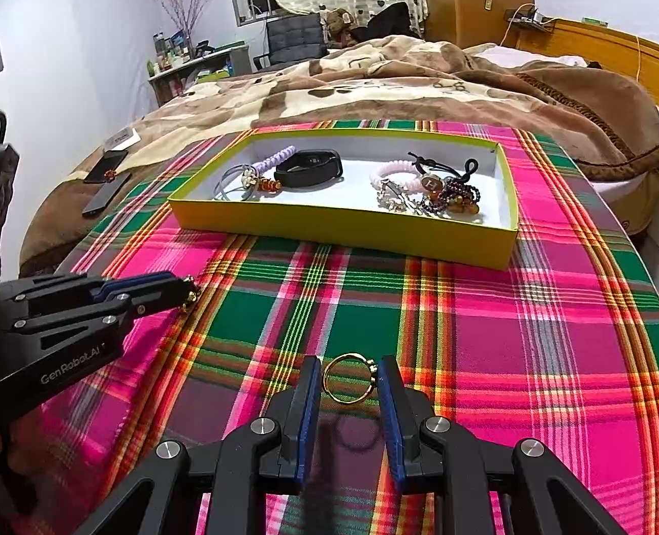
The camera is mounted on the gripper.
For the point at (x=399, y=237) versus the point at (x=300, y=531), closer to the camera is the point at (x=300, y=531).
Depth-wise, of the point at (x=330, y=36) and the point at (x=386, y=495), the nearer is the point at (x=386, y=495).
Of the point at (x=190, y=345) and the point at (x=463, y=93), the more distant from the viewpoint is the point at (x=463, y=93).
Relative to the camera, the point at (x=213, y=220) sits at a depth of 25cm.
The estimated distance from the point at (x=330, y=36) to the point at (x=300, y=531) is 271cm.
